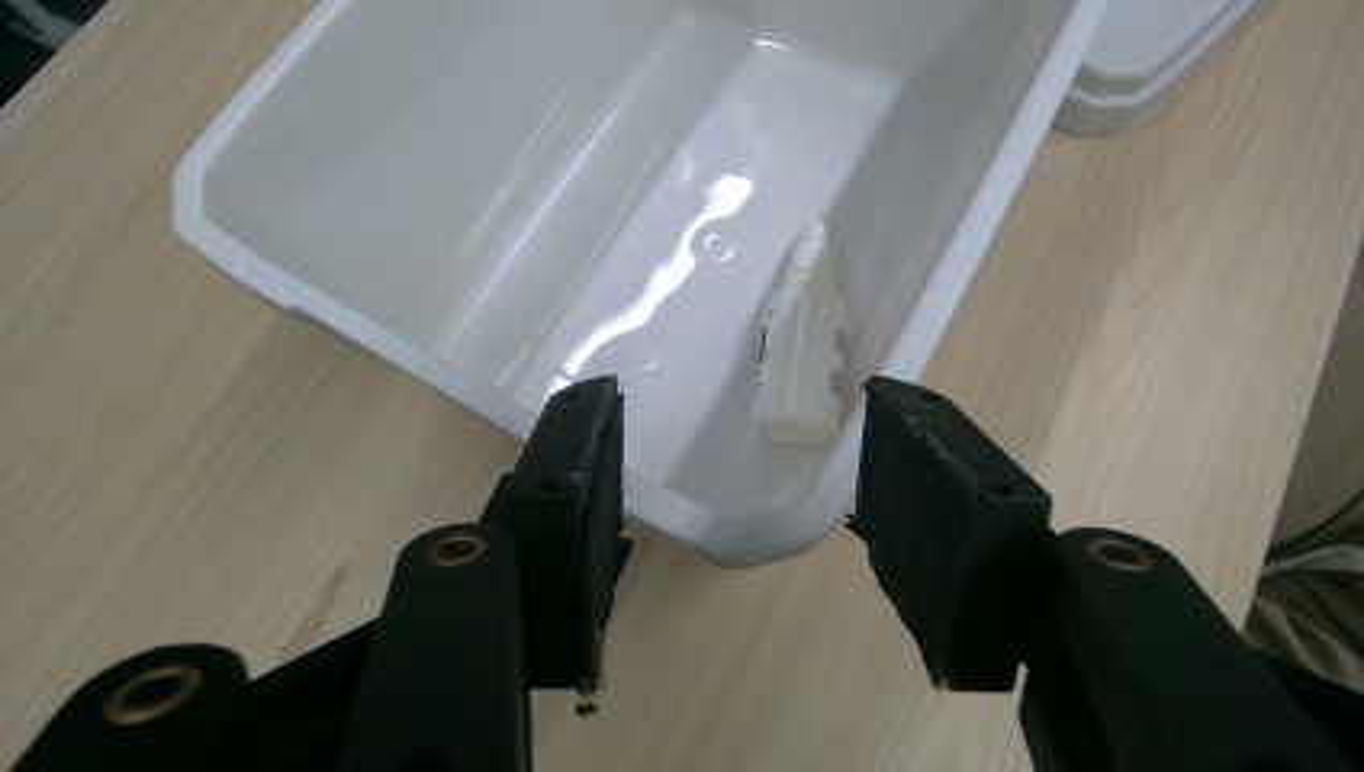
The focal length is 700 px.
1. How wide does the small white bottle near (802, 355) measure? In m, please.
Approx. 0.032 m
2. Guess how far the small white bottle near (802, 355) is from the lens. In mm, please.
Approx. 257 mm
